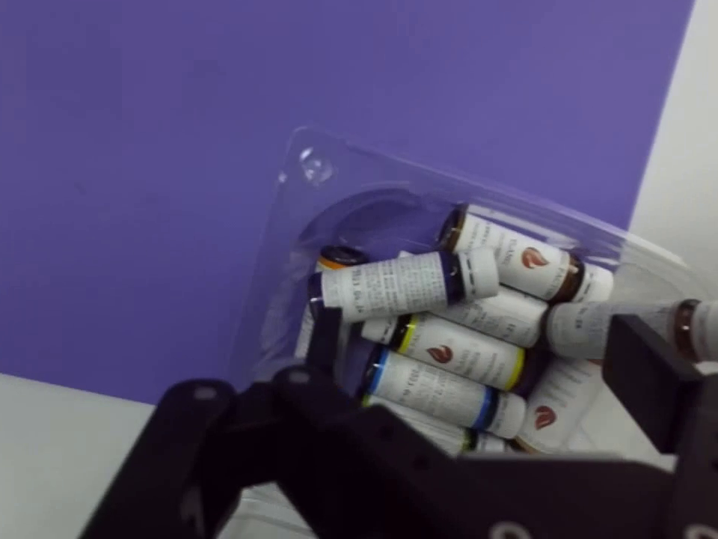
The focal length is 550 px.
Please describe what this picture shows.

A dark gripper is positioned over a clear plastic container holding several small labelled bottles with white caps, set against a purple and whitish background.

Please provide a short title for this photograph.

Small Labelled Bottles in a Clear Container

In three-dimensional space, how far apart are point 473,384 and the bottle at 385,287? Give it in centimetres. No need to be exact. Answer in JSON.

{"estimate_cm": 7}

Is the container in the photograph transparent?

Yes, it is transparent.

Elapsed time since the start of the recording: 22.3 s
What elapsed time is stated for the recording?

22.3 s

